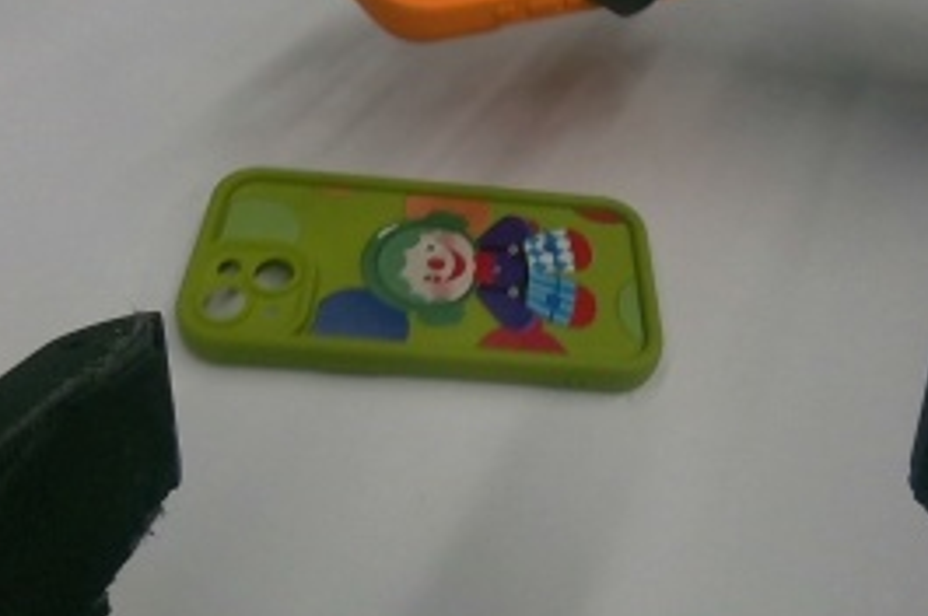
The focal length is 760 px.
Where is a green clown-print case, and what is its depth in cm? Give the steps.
Position in the image: (358, 274)
Edge pixels: (190, 261), (651, 295)
Size in the image = sqrt((651 - 190)^2 + (295 - 261)^2) = 462 px
True size ≈ 14.8 cm
Distance from the camera = focal length * true size / size in the image = 760 * 14.8 / 462 = 24.3 cm
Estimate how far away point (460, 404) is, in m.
0.232
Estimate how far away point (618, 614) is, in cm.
19.8
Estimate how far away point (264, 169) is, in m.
0.266
